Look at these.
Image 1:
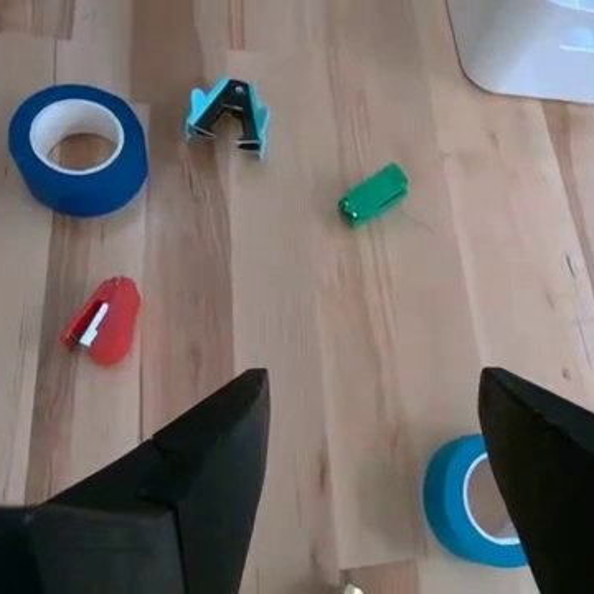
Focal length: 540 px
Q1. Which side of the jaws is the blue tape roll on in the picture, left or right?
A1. Left.

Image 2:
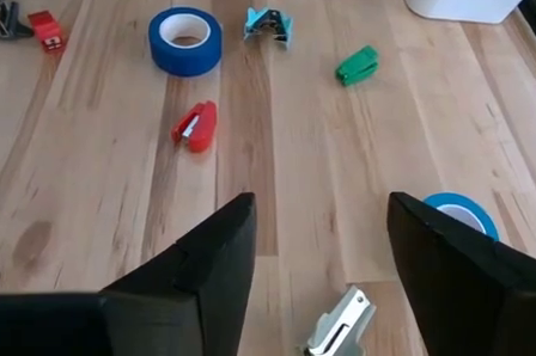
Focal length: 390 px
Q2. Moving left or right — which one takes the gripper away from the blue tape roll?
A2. Right.

